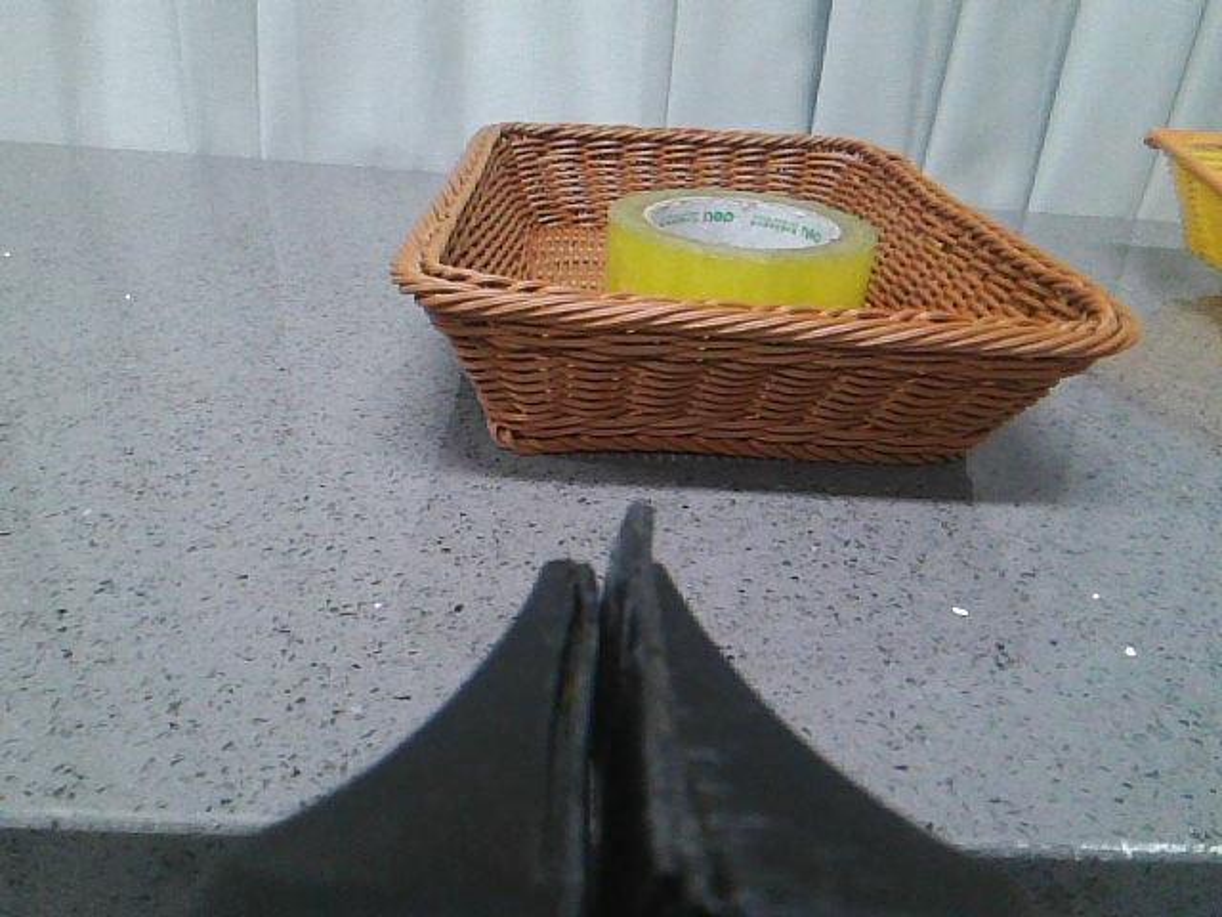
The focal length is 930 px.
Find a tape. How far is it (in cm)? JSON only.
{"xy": [684, 243], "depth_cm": 35.0}
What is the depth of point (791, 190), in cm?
58.1
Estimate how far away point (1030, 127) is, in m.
0.76
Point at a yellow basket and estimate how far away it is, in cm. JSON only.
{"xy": [1194, 151], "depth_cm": 60.6}
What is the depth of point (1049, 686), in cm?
23.5
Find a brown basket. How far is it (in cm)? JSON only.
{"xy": [974, 323], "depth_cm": 28.3}
